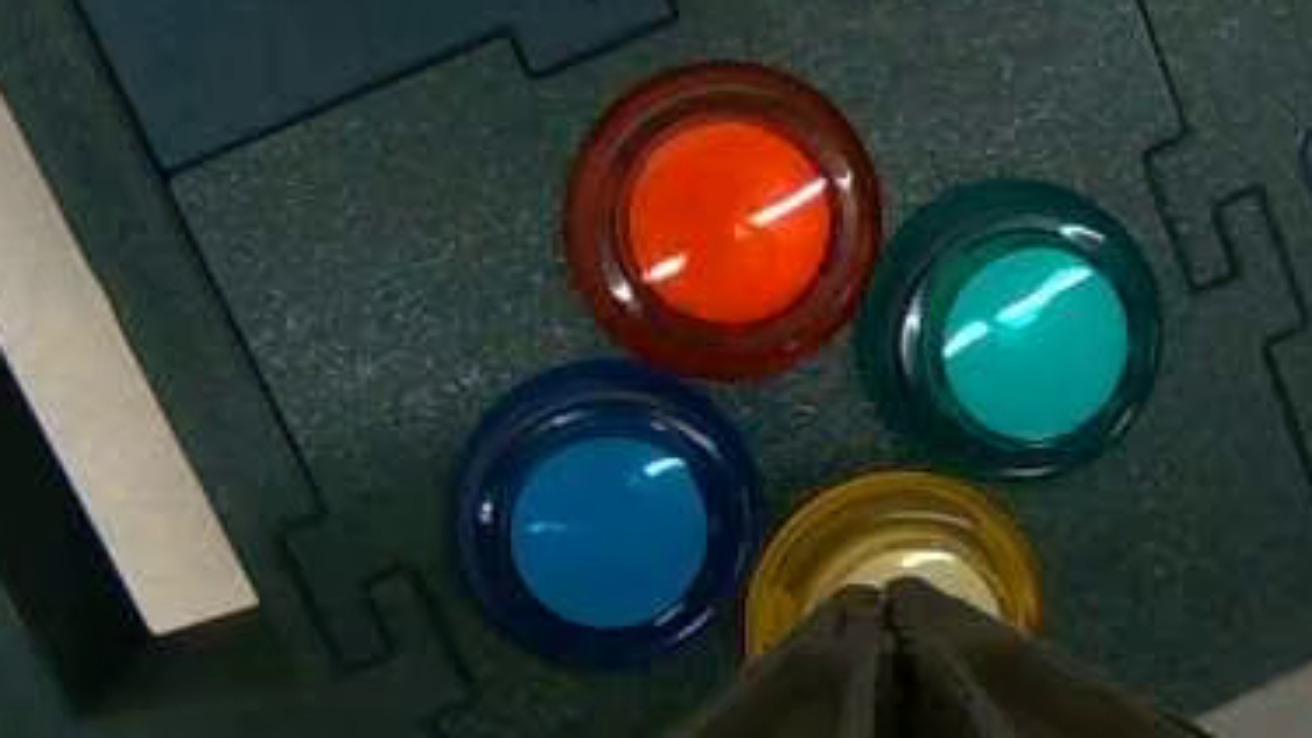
> Ignore everything else; how wide is the blue button? Tell me briefly.
About 32mm across.
